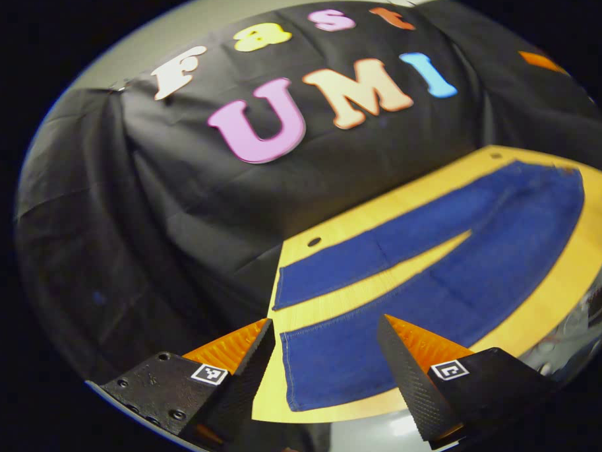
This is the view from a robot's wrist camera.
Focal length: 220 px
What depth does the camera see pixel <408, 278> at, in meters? About 0.335 m.
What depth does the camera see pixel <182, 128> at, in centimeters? About 57.7 cm.
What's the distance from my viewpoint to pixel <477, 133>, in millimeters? About 579 mm.
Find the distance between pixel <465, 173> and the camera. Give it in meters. About 0.524 m.
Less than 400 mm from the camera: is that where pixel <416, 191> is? No.
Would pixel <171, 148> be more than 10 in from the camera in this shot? Yes.
